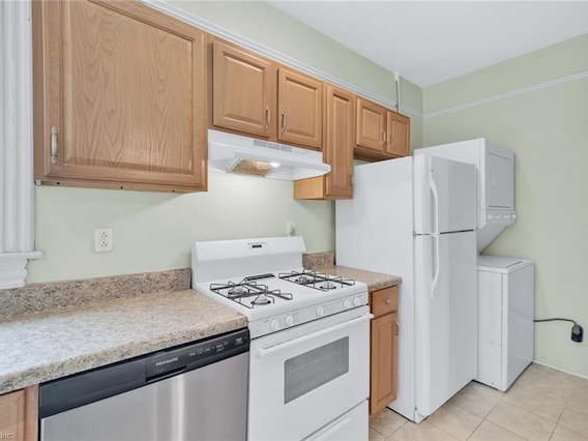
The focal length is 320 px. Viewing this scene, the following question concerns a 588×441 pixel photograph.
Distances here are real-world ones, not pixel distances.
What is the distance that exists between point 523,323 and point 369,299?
64.0 inches

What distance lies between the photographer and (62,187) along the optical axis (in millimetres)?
1505

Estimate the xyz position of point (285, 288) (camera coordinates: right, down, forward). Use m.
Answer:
(-0.05, 0.38, 1.77)

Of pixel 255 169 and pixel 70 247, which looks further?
pixel 255 169

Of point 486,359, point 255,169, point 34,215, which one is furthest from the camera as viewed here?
point 486,359

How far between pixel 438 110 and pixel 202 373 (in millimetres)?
3372

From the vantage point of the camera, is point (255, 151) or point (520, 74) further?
point (520, 74)

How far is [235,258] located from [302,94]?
111cm

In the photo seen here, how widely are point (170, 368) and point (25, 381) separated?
39 centimetres

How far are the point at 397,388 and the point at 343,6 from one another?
8.65ft

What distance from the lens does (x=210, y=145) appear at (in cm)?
160

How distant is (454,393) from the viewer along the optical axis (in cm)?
224

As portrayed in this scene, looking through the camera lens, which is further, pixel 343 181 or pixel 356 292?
pixel 343 181

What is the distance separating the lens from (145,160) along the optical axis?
4.66 feet

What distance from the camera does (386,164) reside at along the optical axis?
7.09 feet

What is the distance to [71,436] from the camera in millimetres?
973

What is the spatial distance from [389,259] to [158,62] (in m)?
1.73

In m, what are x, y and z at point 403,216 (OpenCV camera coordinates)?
(0.71, -0.02, 2.03)

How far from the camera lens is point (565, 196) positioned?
256 centimetres

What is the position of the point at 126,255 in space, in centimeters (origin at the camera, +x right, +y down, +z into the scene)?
(-85, 18, 167)

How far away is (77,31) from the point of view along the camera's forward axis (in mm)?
1262

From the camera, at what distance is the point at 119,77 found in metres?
1.35

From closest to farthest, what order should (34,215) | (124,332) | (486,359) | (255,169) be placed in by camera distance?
(124,332)
(34,215)
(255,169)
(486,359)
